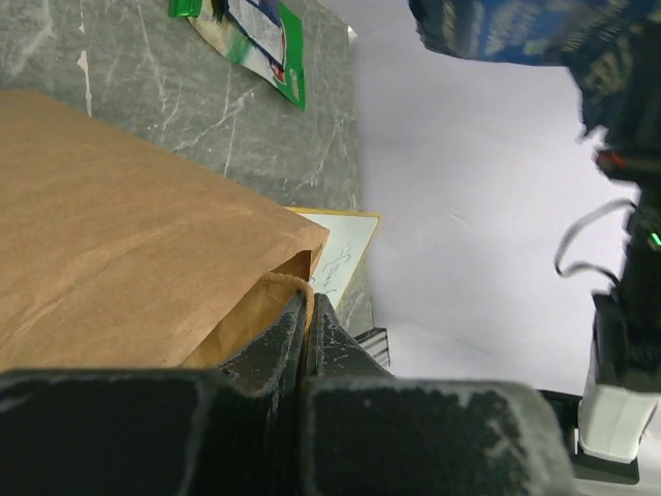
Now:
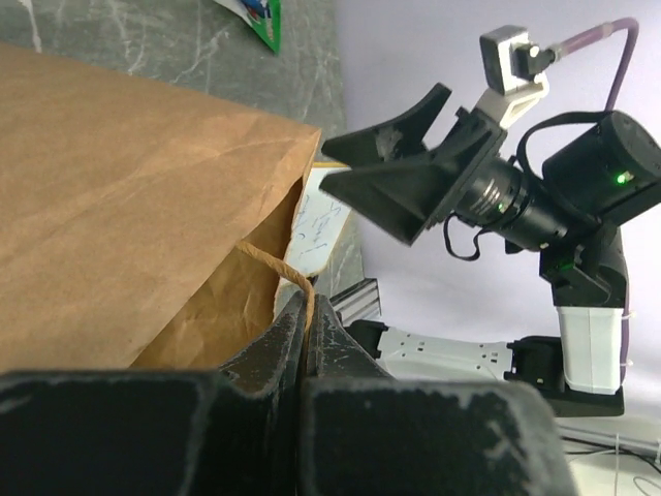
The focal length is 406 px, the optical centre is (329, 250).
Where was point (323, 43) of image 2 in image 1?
[341, 105]
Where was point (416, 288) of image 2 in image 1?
[426, 340]
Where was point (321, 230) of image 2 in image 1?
[331, 276]
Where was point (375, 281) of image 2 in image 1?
[384, 331]
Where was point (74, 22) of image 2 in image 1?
[121, 82]
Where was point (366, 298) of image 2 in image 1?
[375, 347]
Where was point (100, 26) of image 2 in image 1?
[143, 85]
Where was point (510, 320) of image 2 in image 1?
[521, 376]
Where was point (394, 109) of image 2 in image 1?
[405, 165]
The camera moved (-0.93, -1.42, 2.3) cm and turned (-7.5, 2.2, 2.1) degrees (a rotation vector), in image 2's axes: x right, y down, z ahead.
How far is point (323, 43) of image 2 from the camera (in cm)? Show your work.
In image 1: (341, 105)
Lens distortion: small
Corrected for the turn = (341, 105) rotated by (7.5, -2.2, -2.1) degrees = (319, 42)
Shift in x = 319 − 323 = -4 px, too small to triangulate
Estimated depth ≈ 81.0 cm
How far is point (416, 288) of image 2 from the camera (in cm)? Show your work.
In image 1: (426, 340)
Lens distortion: small
Corrected for the turn = (426, 340) rotated by (7.5, -2.2, -2.1) degrees = (410, 282)
Shift in x = 410 − 416 = -6 px, too small to triangulate
Estimated depth ≈ 93.5 cm
